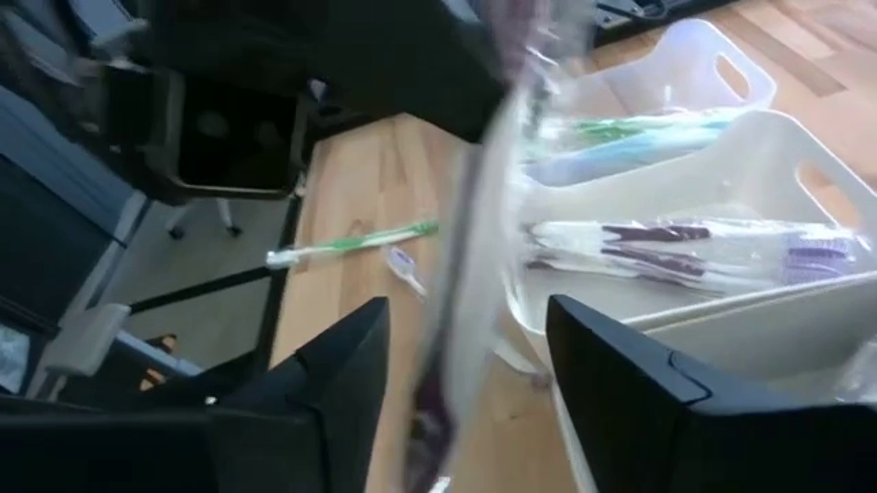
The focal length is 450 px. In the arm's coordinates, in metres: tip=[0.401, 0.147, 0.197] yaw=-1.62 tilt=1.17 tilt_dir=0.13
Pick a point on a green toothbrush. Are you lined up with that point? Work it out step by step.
Green toothbrush: at (354, 244)
Spot straight below the gripper: (479, 319)
Gap right in the image ≈ -0.175 m
Gap up in the image ≈ 0.250 m
Image right, in the arm's axes = (cos(yaw), sin(yaw)) = (cos(-1.62), sin(-1.62)) = (-0.049, -0.999)
Image up, in the arm's axes = (-sin(yaw), cos(yaw)) = (0.999, -0.049)
Move = gap right · image right + gap up · image up = -0.175 · (-0.049, -0.999) + 0.250 · (0.999, -0.049) = (0.258, 0.163) m
Target = tip + move = (0.401, 0.147) + (0.258, 0.163) = (0.659, 0.310) m
Length of the move = √(0.258² + 0.163²) = 0.305 m
Lined up (within 0.02 m)? 0.305 ≥ 0.02, so no
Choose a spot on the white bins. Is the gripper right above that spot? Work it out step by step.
White bins: at (768, 152)
Spot straight below the gripper: (479, 319)
Gap right in the image ≈ 0.163 m
Gap up in the image ≈ 0.185 m
Image right, in the arm's axes = (cos(yaw), sin(yaw)) = (cos(-1.62), sin(-1.62)) = (-0.049, -0.999)
Image up, in the arm's axes = (-sin(yaw), cos(yaw)) = (0.999, -0.049)
Move = gap right · image right + gap up · image up = 0.163 · (-0.049, -0.999) + 0.185 · (0.999, -0.049) = (0.177, -0.172) m
Target = tip + move = (0.401, 0.147) + (0.177, -0.172) = (0.578, -0.025) m
Length of the move = √(0.177² + (-0.172)²) = 0.247 m
Lined up (within 0.02 m)? 0.247 ≥ 0.02, so no
